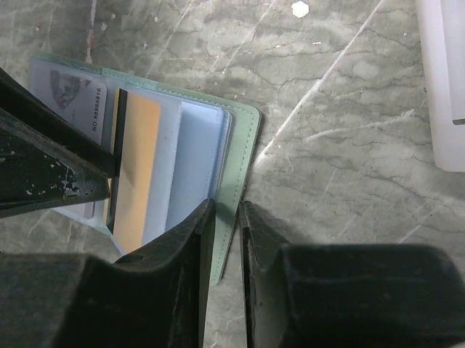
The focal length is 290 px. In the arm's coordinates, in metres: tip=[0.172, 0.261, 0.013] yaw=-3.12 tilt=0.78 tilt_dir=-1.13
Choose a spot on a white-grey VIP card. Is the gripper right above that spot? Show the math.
White-grey VIP card: pixel (76, 98)
Going straight down, the gripper lands at: (233, 202)
Gap right in the picture ≈ -0.095 m
Gap up in the picture ≈ 0.055 m
Picture right, in the arm's axes = (cos(yaw), sin(yaw)) = (cos(-3.12), sin(-3.12)) = (-1.000, -0.022)
Picture up, in the arm's axes = (-sin(yaw), cos(yaw)) = (0.022, -1.000)
Move = gap right × picture right + gap up × picture up = -0.095 × (-1.000, -0.022) + 0.055 × (0.022, -1.000) = (0.096, -0.053) m
Target = tip + move = (0.172, 0.261) + (0.096, -0.053) = (0.268, 0.208) m
Length of the move = √(0.096² + (-0.053)²) = 0.110 m
Lined up (within 0.02 m)? 0.110 ≥ 0.02, so no
